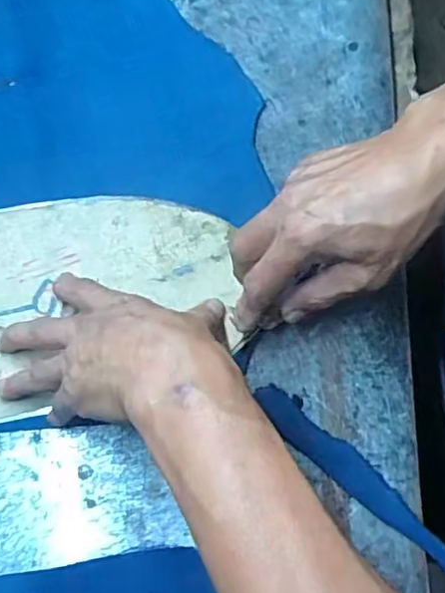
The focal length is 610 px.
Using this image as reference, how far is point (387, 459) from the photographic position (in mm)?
395

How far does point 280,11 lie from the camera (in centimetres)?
50.6

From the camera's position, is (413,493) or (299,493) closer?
(299,493)

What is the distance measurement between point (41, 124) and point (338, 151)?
0.23m

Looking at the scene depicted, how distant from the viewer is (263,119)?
47.6 cm

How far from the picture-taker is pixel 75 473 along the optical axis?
1.259ft

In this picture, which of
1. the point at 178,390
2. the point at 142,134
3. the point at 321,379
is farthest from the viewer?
the point at 142,134

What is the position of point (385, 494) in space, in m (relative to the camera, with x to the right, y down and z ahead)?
(0.102, 0.125, 0.387)

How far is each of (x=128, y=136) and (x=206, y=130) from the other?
60 mm

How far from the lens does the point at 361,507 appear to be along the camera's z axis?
0.39m

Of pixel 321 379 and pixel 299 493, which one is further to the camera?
pixel 321 379

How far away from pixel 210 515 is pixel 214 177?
0.926ft

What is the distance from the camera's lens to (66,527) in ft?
1.22

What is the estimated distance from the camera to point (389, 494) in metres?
0.39

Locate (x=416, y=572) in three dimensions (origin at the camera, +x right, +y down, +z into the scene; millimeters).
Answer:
(117, 168, 373)

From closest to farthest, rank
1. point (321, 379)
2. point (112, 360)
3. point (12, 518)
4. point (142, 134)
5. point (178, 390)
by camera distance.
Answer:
point (178, 390)
point (112, 360)
point (12, 518)
point (321, 379)
point (142, 134)

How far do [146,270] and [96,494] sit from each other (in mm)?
157

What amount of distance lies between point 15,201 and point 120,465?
0.676ft

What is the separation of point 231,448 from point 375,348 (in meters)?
0.20

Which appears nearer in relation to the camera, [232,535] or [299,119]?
[232,535]

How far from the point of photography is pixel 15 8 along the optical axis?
0.49 metres

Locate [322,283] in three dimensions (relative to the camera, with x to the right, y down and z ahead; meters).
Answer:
(0.058, -0.007, 0.365)

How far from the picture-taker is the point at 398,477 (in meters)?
0.39
